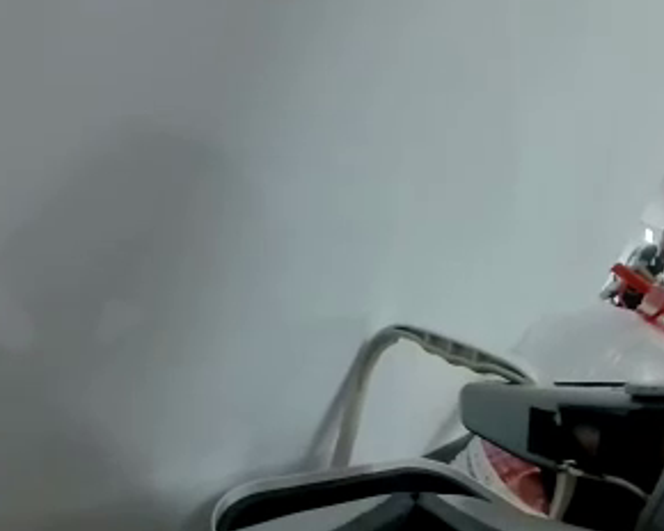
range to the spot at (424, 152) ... 21 centimetres
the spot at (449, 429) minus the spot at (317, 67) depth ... 37 centimetres
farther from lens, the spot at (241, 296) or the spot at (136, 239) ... the spot at (241, 296)
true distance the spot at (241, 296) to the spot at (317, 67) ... 12 centimetres
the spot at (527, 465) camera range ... 33 centimetres
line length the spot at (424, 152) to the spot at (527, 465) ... 39 centimetres
